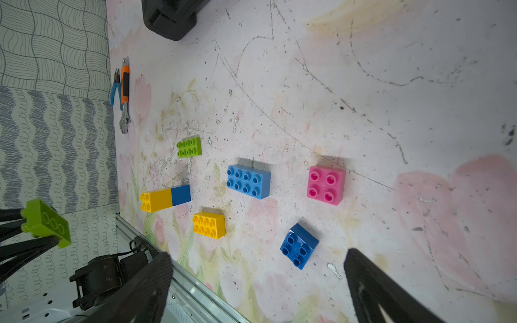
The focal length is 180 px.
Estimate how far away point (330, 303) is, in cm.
20.7
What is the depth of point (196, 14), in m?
0.32
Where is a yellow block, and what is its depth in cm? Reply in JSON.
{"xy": [209, 222], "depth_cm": 30.8}
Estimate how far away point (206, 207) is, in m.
0.34
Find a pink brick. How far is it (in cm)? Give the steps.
Position in the image: (325, 185)
Edges: (308, 183), (343, 187)
Size in pixels = sqrt((343 - 308)^2 + (187 - 183)^2) = 35 px
Physical size: about 3.4 cm
Depth = focal length * physical size / size in pixels = 180 * 3.4 / 35 = 17.5 cm
